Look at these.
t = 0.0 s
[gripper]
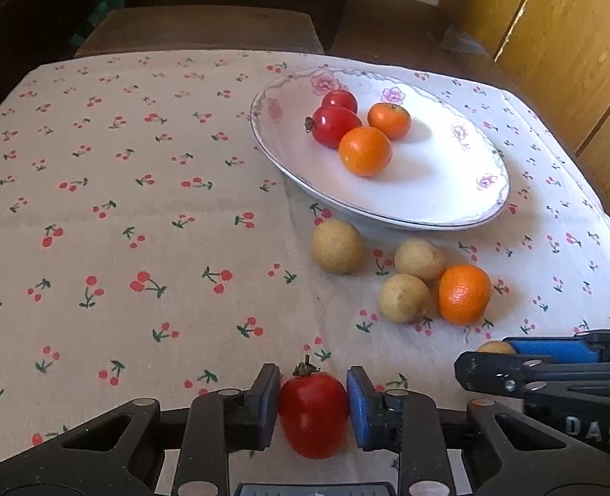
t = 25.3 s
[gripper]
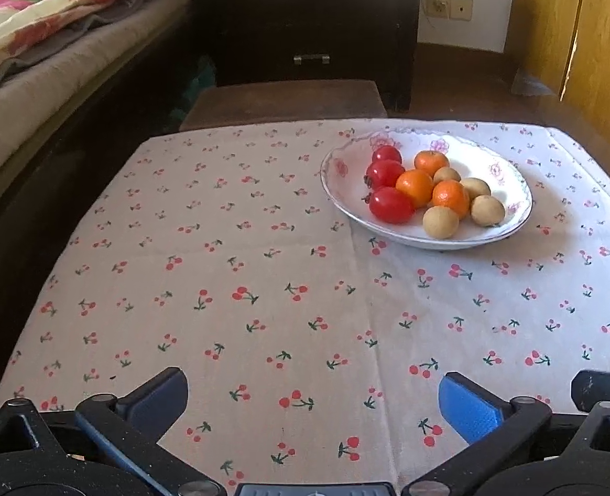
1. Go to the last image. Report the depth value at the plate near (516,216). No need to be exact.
29 centimetres or so.
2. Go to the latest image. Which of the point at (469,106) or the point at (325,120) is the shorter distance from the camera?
The point at (325,120).
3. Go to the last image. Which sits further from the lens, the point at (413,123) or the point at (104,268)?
The point at (413,123) is further away.
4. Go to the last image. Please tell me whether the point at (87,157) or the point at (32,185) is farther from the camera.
The point at (87,157) sits farther back.
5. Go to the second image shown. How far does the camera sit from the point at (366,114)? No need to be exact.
Estimated at 49 centimetres.
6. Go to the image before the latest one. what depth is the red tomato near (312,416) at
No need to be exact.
Close to 13 centimetres.
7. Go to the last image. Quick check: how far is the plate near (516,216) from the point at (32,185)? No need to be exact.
~44 centimetres
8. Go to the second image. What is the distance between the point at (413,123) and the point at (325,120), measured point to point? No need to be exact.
roughly 11 centimetres
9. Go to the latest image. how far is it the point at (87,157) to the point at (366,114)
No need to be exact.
Best guess: 36 centimetres.
